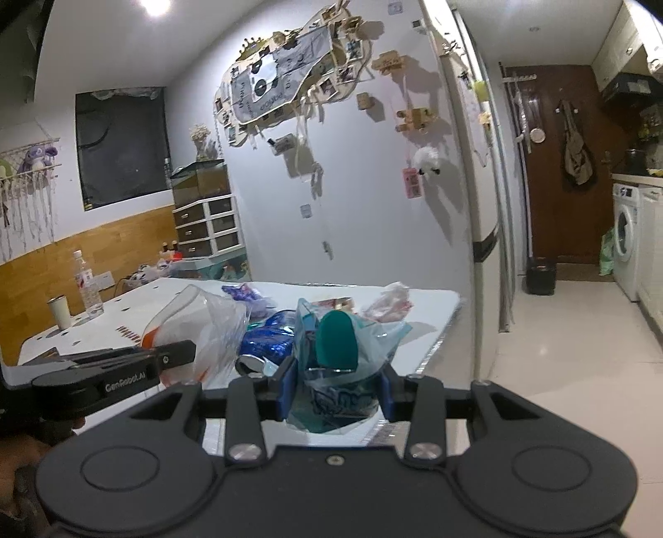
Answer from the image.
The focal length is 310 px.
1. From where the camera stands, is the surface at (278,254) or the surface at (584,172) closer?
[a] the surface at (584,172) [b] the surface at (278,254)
b
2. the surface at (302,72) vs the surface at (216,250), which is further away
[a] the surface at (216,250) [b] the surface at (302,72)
a
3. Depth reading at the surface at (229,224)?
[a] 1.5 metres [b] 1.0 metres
a
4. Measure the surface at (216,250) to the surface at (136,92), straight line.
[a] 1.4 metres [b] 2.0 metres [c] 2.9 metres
a
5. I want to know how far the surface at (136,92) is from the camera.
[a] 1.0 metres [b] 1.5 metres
b
